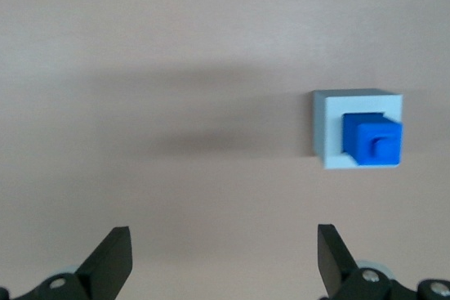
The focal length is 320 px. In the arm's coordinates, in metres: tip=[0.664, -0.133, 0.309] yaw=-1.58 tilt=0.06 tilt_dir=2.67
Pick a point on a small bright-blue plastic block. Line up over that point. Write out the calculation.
Small bright-blue plastic block: at (371, 135)
Going straight down, the gripper lands at: (246, 113)
Gap right in the image ≈ 0.133 m
Gap up in the image ≈ -0.002 m
Image right, in the arm's axes = (cos(yaw), sin(yaw)) = (cos(-1.58), sin(-1.58)) = (-0.009, -1.000)
Image up, in the arm's axes = (-sin(yaw), cos(yaw)) = (1.000, -0.009)
Move = gap right × image right + gap up × image up = 0.133 × (-0.009, -1.000) + (-0.002) × (1.000, -0.009) = (-0.003, -0.133) m
New position = tip + move = (0.664, -0.133) + (-0.003, -0.133) = (0.661, -0.266) m
Length of the move = √((-0.003)² + (-0.133)²) = 0.133 m
Lined up before moving (within 0.02 m)? 0.133 ≥ 0.02, so no
